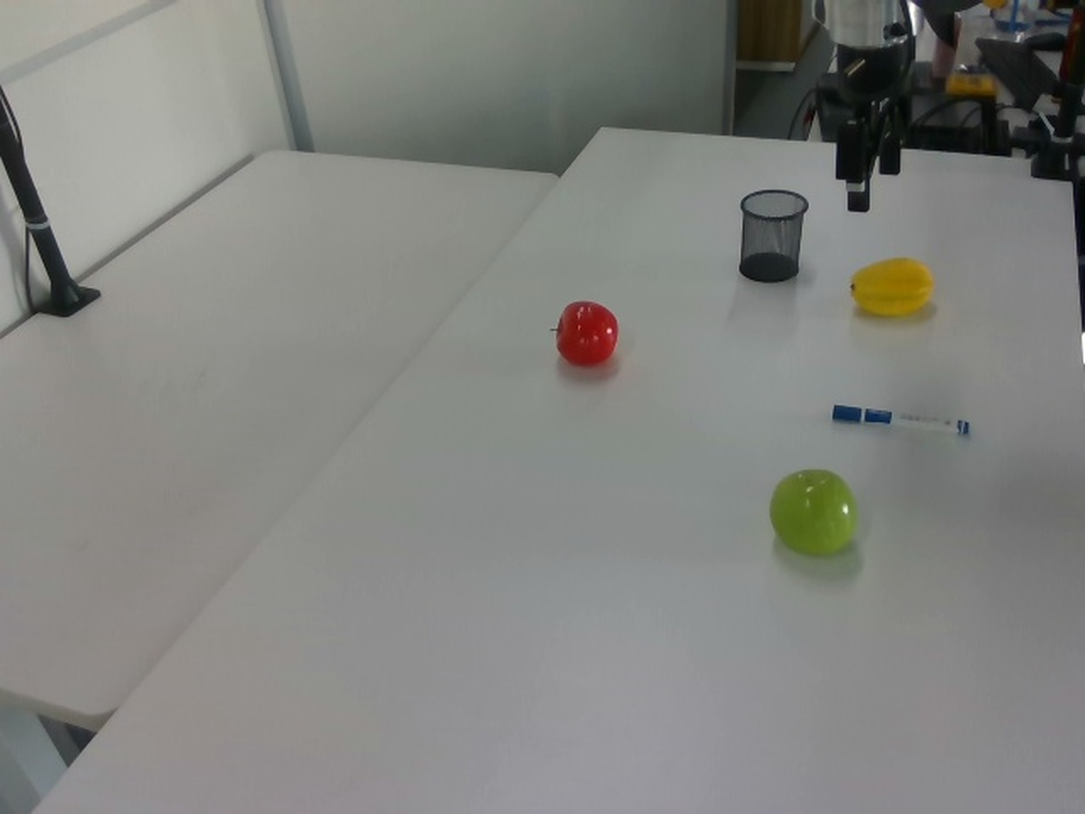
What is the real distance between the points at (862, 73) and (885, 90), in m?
0.029
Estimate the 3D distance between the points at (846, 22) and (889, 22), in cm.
3.8
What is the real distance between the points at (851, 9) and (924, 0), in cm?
11.3
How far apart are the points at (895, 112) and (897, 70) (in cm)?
6.4
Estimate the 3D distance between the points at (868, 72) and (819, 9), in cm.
9.8
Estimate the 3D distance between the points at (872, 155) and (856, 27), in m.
0.128
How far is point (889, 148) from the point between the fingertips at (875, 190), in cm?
5.2
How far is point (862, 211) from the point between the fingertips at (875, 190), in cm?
5.6
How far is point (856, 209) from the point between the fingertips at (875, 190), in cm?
5.6
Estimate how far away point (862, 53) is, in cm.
100.9
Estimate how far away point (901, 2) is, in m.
0.952
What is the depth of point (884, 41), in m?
0.971
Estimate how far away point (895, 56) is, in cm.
98.7
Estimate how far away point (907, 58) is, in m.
0.996
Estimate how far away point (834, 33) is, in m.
0.996
